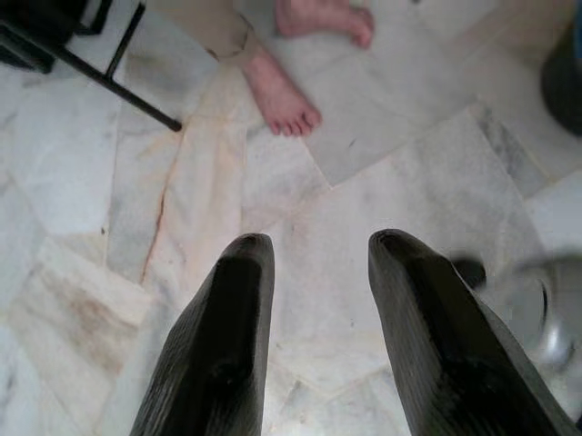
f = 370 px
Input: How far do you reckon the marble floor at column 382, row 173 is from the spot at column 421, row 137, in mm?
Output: ~96 mm.
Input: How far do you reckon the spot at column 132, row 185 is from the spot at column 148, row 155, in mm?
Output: ~76 mm.
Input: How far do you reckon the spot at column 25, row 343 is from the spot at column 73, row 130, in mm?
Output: ~508 mm.
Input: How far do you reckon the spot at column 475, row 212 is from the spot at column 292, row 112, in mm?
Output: ~379 mm.
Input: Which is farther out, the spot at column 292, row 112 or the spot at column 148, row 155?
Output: The spot at column 148, row 155.
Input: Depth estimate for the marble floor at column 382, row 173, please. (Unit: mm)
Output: ~684 mm.
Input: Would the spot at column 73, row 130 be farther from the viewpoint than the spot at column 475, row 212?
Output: Yes.
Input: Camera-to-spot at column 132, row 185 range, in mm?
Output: ~819 mm.
